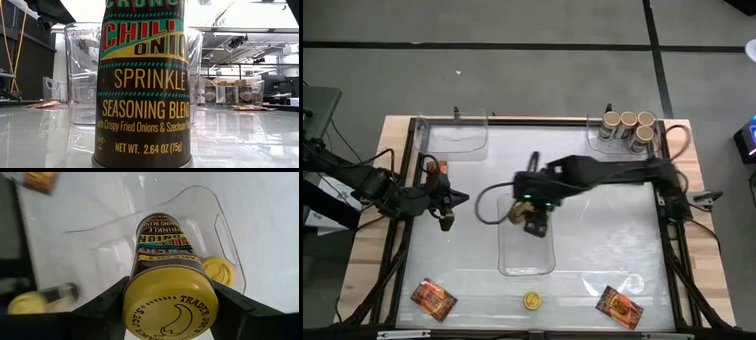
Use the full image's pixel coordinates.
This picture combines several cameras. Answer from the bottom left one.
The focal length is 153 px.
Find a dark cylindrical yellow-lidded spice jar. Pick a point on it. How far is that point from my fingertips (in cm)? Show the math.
Where the fingertips would meet: at (165, 282), depth ~ 10.9 cm
Dark cylindrical yellow-lidded spice jar: at (169, 294), depth ~ 6.6 cm
Forward = object depth - fingertip depth = 6.6 - 10.9 = -4.3 cm
Right of the fingertips ~ -0.3 cm
Down from the fingertips ~ -0.2 cm
Straight-line distance = sqrt(forward**2 + right**2 + down**2) = sqrt((-4.3)**2 + (-0.3)**2 + (-0.2)**2) = 4.3 cm
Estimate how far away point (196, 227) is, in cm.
32.2
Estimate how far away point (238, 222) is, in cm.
31.0
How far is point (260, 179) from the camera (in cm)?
30.7
